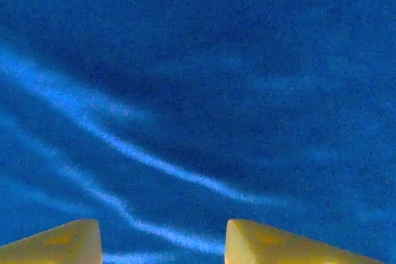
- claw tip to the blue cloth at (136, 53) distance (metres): 0.062
